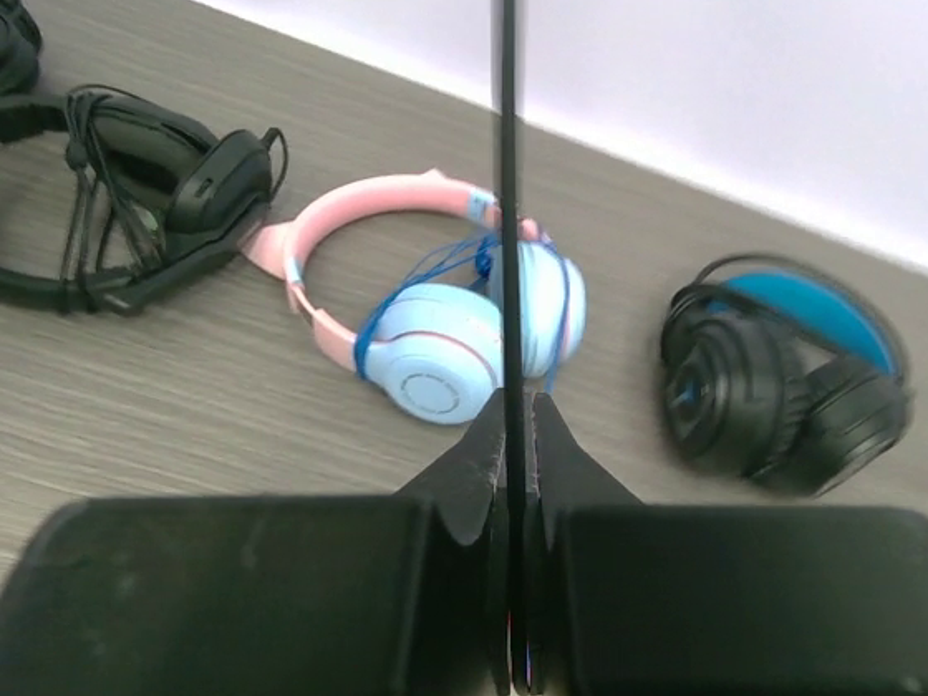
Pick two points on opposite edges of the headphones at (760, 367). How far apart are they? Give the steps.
Physical span ≈ 16.2 cm
Edge pixels: (662, 335), (910, 418)
Span in the image = √((910 - 662)² + (418 - 335)²) = 262 px
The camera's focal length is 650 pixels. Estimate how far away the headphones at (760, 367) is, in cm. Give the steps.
Distance from the camera = focal length × physical span / span in the image = 650 × 16.2 / 262 = 40.2 cm
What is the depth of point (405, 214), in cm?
50.2
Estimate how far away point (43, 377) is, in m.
0.357
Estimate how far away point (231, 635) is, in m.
0.031
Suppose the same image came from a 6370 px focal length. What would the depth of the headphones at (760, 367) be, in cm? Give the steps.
Distance from the camera = focal length × physical span / span in the image = 6370 × 16.2 / 262 = 393.9 cm
